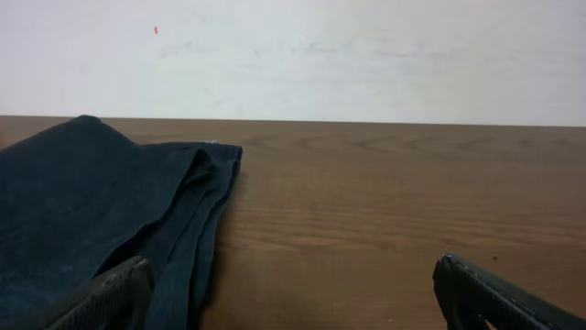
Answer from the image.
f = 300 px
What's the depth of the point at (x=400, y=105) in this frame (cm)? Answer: 59.9 cm
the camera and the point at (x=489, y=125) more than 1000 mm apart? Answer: no
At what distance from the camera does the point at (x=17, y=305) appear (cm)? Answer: 16.6 cm
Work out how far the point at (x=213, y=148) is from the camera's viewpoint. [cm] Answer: 35.4 cm
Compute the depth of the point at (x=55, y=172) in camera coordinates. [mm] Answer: 303 mm
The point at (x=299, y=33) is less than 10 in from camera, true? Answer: no
